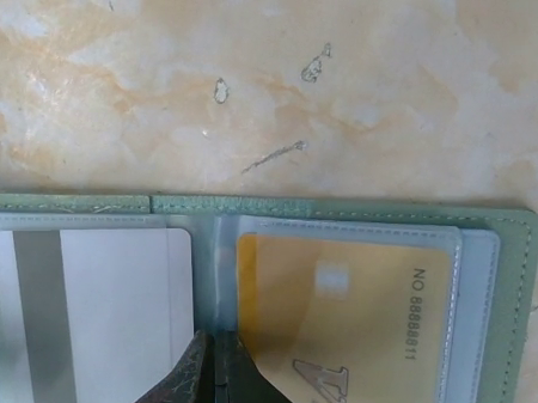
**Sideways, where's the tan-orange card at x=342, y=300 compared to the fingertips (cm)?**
right by 4

